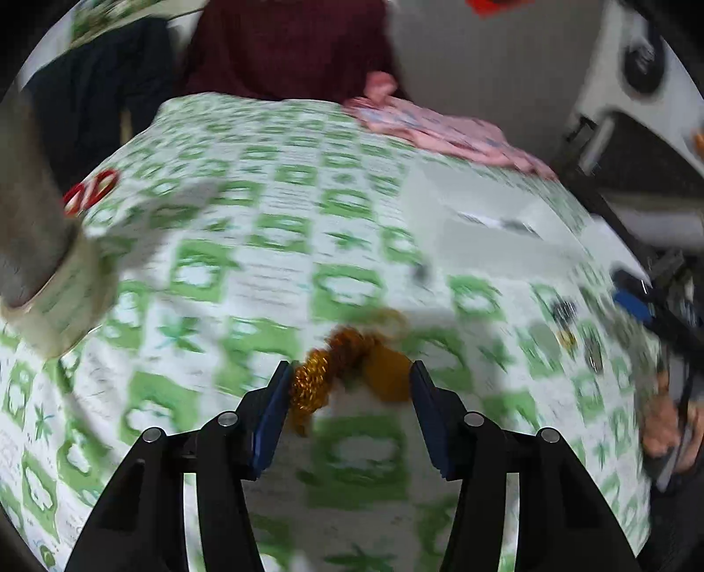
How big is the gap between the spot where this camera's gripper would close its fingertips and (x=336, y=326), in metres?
0.027

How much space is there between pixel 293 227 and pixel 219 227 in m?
0.055

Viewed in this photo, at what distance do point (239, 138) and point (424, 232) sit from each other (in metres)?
0.278

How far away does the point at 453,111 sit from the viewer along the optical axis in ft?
2.145

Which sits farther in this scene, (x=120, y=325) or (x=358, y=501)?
(x=120, y=325)

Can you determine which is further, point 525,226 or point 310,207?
point 525,226

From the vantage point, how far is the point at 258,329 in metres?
0.134

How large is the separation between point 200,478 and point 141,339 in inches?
4.22

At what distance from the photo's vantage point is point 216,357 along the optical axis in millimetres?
119

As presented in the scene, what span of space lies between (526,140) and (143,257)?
108.3 cm

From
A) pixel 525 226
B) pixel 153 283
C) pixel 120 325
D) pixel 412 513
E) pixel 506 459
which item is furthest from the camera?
pixel 525 226

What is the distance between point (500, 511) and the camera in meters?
0.037

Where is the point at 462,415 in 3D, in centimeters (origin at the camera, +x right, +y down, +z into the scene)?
(3.4, 3.6, 7.4)

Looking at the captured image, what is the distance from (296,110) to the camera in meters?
0.390

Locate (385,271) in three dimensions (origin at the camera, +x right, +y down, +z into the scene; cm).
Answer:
(2.2, -1.9, 18.1)

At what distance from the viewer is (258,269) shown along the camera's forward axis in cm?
15.8

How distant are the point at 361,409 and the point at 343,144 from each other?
319mm

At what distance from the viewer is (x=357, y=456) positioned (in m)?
0.106

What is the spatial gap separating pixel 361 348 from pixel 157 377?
0.341 ft

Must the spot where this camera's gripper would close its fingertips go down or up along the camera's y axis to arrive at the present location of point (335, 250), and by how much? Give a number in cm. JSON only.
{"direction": "up", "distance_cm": 6.9}

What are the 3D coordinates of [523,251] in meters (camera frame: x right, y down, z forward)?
(0.140, -0.040, 0.188)

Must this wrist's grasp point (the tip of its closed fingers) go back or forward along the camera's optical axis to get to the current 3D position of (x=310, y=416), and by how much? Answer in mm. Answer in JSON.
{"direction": "back", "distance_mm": 19}

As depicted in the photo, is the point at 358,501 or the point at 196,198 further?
the point at 196,198

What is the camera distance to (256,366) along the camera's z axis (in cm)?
12.2

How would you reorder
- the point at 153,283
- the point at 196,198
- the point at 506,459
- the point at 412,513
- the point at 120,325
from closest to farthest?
the point at 506,459 < the point at 412,513 < the point at 120,325 < the point at 153,283 < the point at 196,198

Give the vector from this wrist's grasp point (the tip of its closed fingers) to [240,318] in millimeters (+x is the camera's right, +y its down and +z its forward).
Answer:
(-60, -25, 5)

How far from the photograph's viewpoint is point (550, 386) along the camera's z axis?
145 mm
